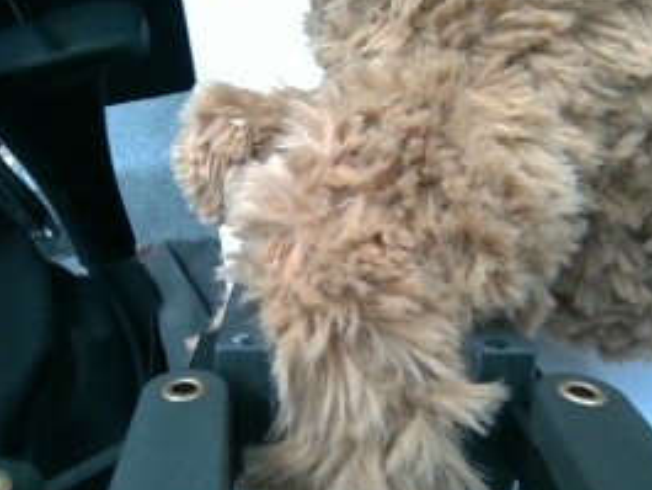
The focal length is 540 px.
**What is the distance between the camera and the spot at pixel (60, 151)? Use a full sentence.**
The distance between the lens and the spot at pixel (60, 151) is 45.5 cm.

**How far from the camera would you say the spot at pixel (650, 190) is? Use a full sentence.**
Looking through the camera, the spot at pixel (650, 190) is about 12.3 cm away.

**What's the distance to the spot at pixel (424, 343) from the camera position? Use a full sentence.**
The camera is separated from the spot at pixel (424, 343) by 8.1 cm.

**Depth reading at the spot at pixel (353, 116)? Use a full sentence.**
The spot at pixel (353, 116) sits 9.0 cm from the camera.

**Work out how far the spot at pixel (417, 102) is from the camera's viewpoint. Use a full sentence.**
In this image, the depth of the spot at pixel (417, 102) is roughly 9.0 cm.

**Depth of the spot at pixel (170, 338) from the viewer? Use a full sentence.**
The spot at pixel (170, 338) has a depth from the camera of 34.2 cm.

